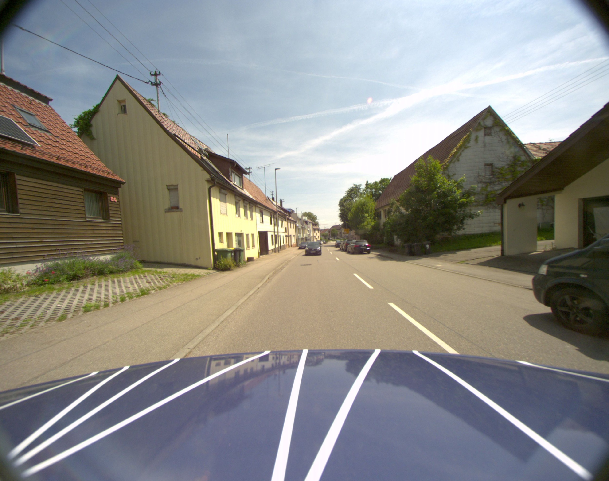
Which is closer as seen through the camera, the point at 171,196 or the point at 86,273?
the point at 86,273

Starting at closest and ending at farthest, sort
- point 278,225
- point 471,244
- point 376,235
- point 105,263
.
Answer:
1. point 105,263
2. point 471,244
3. point 278,225
4. point 376,235

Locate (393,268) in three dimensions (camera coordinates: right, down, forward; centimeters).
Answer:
(477, 140, 1156)

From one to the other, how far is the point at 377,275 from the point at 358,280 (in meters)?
1.68

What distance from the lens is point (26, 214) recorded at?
18.6ft

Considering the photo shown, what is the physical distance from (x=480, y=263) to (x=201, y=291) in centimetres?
1249

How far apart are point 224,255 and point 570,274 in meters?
10.7

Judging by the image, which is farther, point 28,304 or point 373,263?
point 373,263

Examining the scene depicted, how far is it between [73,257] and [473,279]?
45.3 feet

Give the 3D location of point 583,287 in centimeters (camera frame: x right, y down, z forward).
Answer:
(409, 66, 315)

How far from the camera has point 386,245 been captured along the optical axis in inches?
1051

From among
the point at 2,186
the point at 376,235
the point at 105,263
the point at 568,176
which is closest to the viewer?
the point at 2,186

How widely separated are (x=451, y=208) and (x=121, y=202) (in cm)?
1977

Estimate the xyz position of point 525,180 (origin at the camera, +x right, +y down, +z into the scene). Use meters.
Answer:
(9.61, -2.72, 9.36)

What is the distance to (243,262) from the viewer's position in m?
12.7

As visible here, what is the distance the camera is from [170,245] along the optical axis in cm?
1021

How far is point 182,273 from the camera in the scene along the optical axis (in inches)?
366

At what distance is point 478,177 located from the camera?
1676cm

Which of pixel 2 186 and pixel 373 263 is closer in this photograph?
pixel 2 186

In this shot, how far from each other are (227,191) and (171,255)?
4501 mm

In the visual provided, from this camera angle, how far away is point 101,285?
21.7 feet

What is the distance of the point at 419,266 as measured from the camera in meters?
12.0

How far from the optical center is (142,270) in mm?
9190
